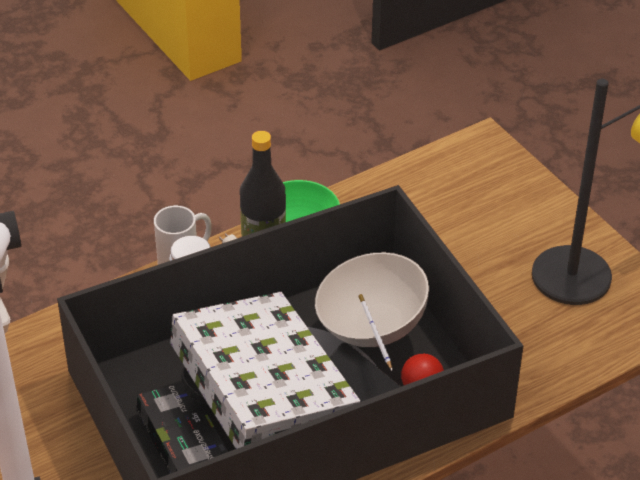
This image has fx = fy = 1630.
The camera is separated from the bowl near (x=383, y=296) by two hundred sixty-eight centimetres.
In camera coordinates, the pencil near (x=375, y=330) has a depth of two hundred fifty-four centimetres.
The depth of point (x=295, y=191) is two hundred ninety centimetres.
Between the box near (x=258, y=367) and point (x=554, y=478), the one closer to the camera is the box near (x=258, y=367).
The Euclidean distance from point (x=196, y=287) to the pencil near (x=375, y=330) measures thirty-one centimetres.
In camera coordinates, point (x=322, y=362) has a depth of two hundred forty-seven centimetres.
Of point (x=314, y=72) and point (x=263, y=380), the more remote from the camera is point (x=314, y=72).
